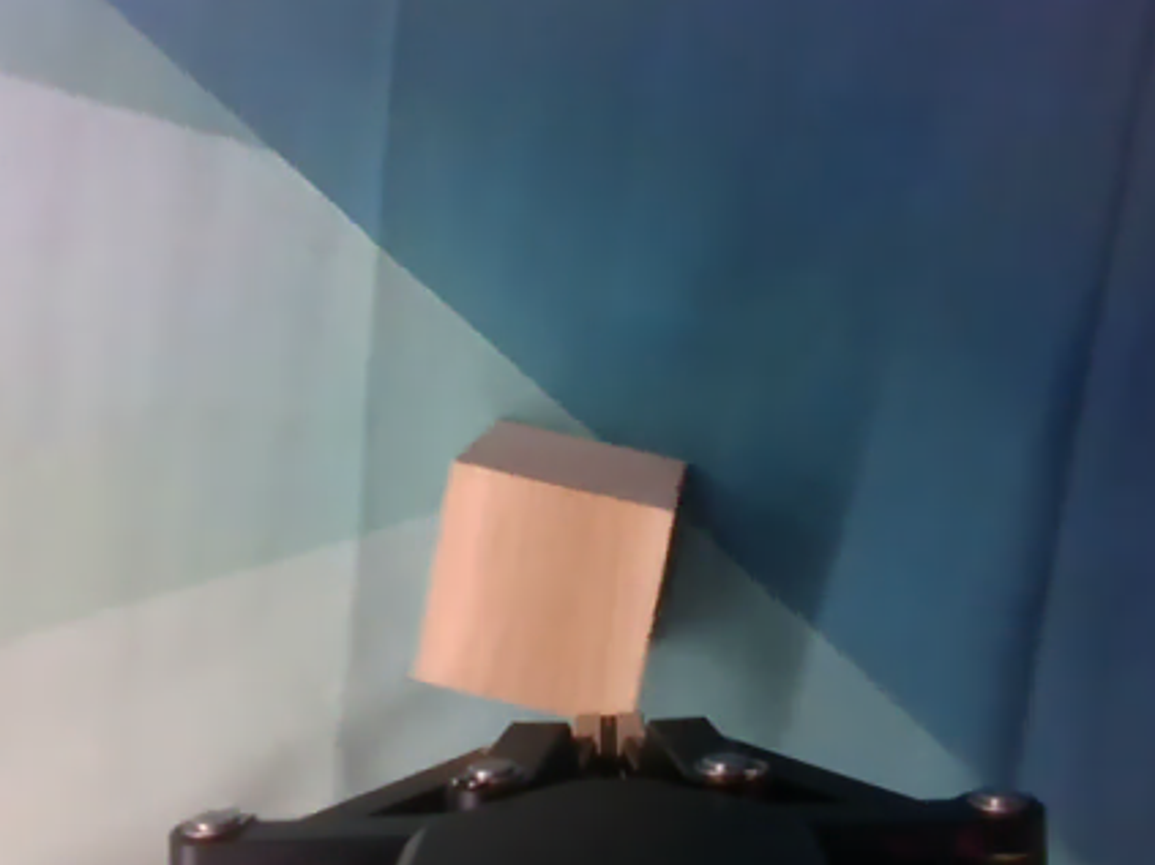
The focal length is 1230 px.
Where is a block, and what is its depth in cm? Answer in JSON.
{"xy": [558, 508], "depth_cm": 30.7}
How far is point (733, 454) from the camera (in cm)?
35.8
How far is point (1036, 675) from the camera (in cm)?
36.0
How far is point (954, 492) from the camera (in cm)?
35.4
